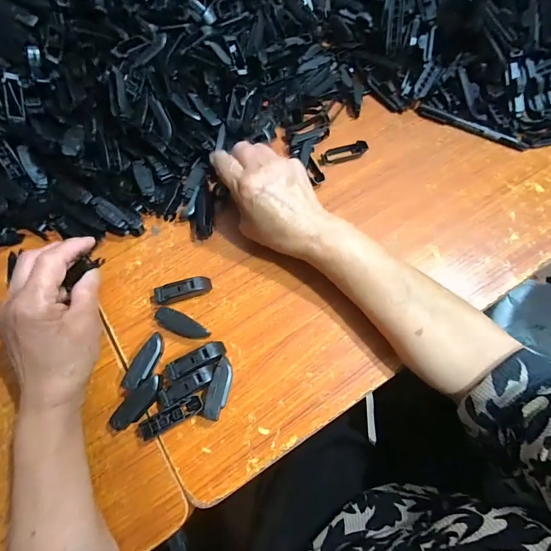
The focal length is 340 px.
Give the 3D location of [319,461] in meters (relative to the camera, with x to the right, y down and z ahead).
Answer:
(0.049, 0.206, 0.382)

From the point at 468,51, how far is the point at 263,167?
1.071 feet

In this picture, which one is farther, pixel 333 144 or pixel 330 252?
pixel 333 144

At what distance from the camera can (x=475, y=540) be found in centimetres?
21.9

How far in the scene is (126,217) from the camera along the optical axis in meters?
0.369

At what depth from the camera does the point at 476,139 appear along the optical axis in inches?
17.10

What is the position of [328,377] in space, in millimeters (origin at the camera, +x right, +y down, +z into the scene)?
(50, 97, 325)

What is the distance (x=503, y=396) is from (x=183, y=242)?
329 millimetres

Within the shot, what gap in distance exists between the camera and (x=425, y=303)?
0.301 meters

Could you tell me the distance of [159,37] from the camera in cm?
38.9

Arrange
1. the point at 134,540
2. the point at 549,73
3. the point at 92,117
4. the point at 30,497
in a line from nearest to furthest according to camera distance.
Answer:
the point at 30,497, the point at 134,540, the point at 92,117, the point at 549,73

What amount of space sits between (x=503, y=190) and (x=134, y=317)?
0.438 m

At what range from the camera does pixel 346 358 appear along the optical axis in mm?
331

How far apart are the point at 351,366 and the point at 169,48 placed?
395 mm

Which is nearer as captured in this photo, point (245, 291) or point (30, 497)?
point (30, 497)

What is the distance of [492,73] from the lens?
0.423 metres

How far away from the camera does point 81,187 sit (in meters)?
0.372

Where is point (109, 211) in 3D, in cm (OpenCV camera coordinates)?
(-17.7, -6.8, 36.7)

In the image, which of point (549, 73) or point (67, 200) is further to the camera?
point (549, 73)

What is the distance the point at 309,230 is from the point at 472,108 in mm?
288

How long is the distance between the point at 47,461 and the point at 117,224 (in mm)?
221

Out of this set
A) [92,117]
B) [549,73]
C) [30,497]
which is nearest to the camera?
[30,497]

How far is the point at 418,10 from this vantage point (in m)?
0.433
